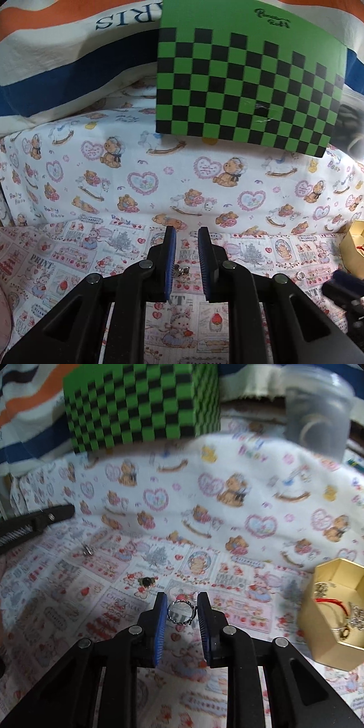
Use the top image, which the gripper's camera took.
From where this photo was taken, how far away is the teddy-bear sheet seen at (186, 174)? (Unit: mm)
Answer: around 184 millimetres
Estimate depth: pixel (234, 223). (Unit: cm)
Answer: around 22.0 centimetres
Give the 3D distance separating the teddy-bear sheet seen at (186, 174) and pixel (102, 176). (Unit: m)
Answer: around 0.103 metres
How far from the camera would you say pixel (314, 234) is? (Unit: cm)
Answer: around 23.0 centimetres
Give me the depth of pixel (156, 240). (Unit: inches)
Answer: around 8.5 inches
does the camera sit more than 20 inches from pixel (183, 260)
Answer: no
